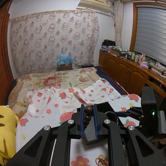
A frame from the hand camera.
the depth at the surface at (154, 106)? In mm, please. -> 81
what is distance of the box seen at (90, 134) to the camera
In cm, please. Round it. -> 19
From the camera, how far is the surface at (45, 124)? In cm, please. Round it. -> 25
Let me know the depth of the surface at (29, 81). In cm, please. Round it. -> 96
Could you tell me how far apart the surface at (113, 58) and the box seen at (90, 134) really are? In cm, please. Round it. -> 179
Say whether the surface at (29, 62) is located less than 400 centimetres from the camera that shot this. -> yes
